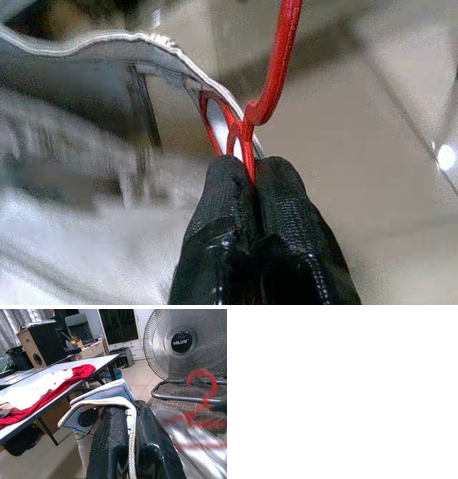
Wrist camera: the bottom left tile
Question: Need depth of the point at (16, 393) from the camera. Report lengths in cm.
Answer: Around 67.1 cm.

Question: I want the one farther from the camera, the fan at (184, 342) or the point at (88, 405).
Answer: I'd go with the fan at (184, 342).

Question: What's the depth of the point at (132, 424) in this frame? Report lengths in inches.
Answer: It's roughly 2.6 in from the lens.

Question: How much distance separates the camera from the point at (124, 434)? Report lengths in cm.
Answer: Depth: 6.0 cm.

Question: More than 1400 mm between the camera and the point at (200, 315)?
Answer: no

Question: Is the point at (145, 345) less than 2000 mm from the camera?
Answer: yes

